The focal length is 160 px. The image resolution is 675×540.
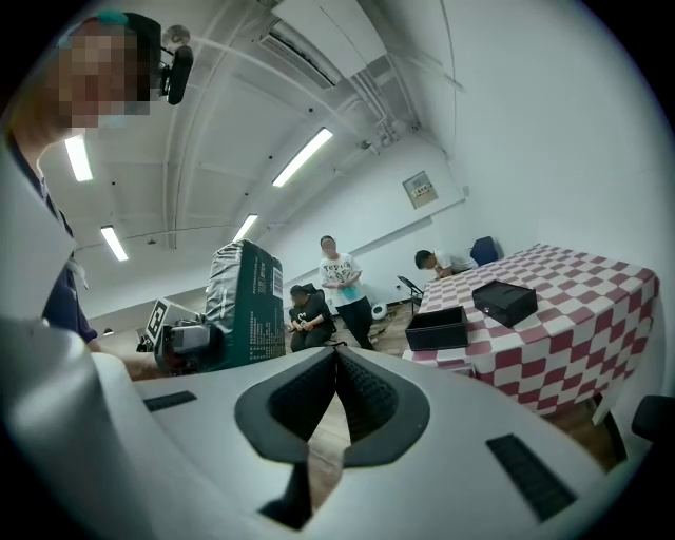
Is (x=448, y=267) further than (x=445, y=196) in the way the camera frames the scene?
No

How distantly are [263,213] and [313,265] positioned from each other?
1887 millimetres

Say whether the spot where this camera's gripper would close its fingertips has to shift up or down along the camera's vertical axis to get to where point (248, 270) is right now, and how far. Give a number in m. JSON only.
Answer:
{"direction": "up", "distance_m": 0.050}

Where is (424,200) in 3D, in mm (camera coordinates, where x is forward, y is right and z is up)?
(2488, 1526, 1185)

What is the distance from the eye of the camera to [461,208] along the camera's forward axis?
2.154m

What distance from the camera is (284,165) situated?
2.592 metres

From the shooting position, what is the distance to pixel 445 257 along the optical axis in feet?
5.476

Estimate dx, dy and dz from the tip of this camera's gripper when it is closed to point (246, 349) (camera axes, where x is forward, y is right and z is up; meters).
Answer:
(0.037, -0.089, -0.033)

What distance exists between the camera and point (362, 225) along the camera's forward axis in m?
3.260

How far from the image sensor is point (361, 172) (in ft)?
9.848

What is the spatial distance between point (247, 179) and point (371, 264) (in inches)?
121.50

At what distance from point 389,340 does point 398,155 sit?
10.461 ft

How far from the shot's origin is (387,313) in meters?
3.018

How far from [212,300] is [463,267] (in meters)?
2.268

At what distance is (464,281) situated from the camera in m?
0.920

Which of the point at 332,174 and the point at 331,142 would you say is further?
the point at 332,174

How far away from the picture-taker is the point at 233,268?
6.50 inches

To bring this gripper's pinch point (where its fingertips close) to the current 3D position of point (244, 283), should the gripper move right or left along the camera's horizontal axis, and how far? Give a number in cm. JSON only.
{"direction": "left", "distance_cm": 9.9}

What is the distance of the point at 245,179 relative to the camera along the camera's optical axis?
2.615 metres

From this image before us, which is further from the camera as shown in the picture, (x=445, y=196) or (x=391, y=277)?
(x=391, y=277)

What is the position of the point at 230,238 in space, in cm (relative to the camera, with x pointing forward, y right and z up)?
(430.1, -328.2, 89.4)

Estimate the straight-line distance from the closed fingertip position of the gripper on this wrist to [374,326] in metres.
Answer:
2.863

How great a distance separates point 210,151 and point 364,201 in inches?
113.19

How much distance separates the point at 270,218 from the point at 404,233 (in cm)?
343.6

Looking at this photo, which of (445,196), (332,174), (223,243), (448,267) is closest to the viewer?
(448,267)

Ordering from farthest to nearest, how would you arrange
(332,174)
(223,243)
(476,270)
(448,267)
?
(223,243) > (332,174) > (448,267) > (476,270)

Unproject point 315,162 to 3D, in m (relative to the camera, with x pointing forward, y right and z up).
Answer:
(2.800, -0.433, 2.076)
